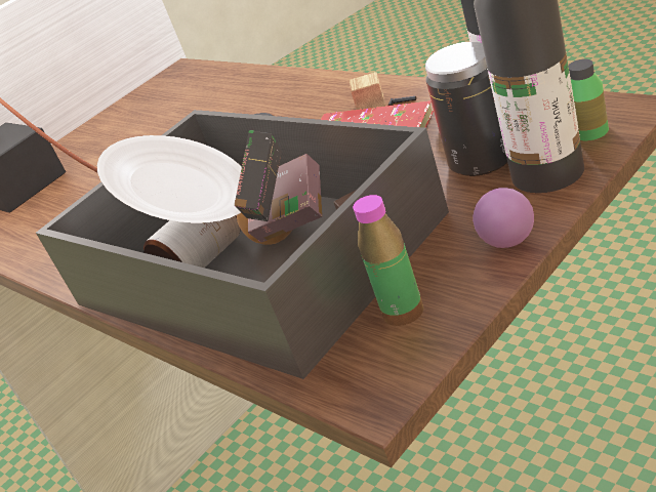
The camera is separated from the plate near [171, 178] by 3.6 feet.
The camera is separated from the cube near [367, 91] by 4.4 feet.
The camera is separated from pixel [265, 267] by 3.6 feet.
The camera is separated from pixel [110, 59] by 5.6 feet.
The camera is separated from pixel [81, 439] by 6.0 feet.
